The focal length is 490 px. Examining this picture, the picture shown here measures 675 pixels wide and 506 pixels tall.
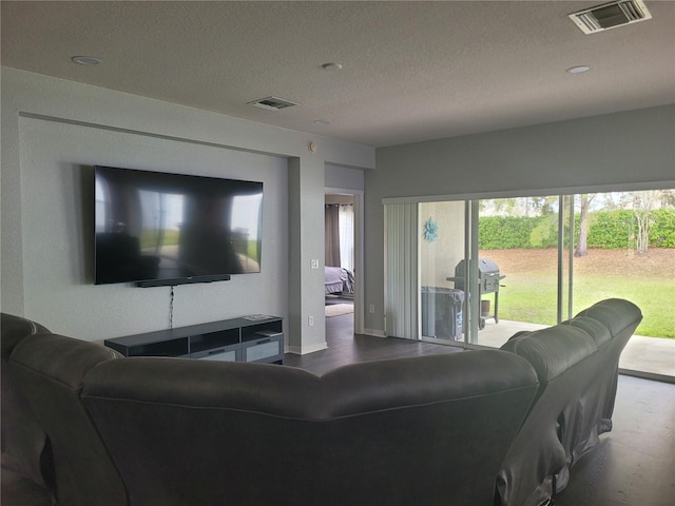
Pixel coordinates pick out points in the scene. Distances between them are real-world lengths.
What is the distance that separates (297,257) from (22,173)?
285cm

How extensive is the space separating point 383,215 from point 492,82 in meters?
3.05

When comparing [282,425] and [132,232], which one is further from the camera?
[132,232]

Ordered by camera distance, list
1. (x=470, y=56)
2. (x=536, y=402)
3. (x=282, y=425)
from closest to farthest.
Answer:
(x=282, y=425) → (x=536, y=402) → (x=470, y=56)

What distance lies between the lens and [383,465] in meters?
1.58

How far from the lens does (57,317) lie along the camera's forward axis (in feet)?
12.6

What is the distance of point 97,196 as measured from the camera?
3.90 metres

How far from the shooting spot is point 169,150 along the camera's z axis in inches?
180

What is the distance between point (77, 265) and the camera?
3.95 m

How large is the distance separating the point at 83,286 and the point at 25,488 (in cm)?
179

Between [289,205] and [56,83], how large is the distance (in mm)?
2686

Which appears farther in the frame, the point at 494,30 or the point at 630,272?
the point at 630,272

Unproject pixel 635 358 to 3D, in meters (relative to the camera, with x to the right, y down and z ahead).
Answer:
(2.99, 1.06, 4.88)

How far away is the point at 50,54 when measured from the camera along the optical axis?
3.16 metres

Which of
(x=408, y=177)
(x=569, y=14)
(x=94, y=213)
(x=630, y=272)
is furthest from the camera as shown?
(x=408, y=177)

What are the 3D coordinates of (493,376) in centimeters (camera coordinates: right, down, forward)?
(51, 41, 160)

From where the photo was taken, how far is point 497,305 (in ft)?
18.9

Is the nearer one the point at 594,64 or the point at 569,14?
the point at 569,14

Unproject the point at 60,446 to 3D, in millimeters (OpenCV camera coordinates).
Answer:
(-1195, 835, 2100)

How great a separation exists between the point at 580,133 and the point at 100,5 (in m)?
4.45

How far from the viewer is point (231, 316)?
5176 mm

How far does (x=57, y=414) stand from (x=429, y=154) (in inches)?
204

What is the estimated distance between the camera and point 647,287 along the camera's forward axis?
4777 millimetres
